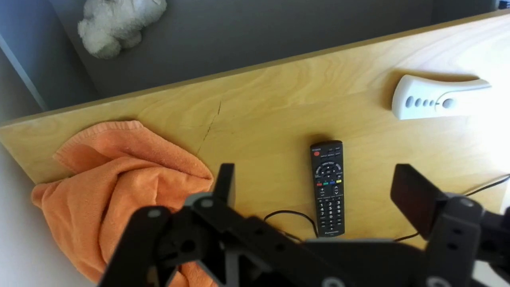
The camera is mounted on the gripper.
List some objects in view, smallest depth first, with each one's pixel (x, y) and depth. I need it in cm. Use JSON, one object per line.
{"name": "white remote control", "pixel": [414, 97], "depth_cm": 39.4}
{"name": "orange towel", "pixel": [120, 168], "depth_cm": 41.7}
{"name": "black remote control", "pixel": [327, 157], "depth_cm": 45.1}
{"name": "white plush toy", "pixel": [107, 27], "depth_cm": 52.0}

